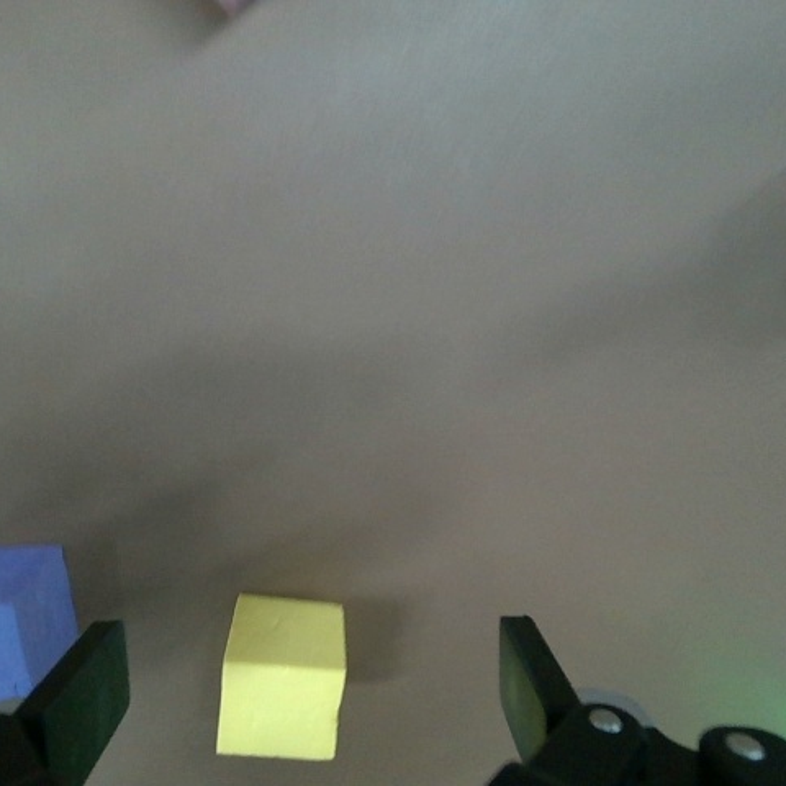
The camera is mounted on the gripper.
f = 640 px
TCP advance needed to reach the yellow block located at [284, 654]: 15 centimetres.
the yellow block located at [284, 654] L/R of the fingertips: Left.
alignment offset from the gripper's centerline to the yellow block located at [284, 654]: 2 centimetres left / 9 centimetres down.
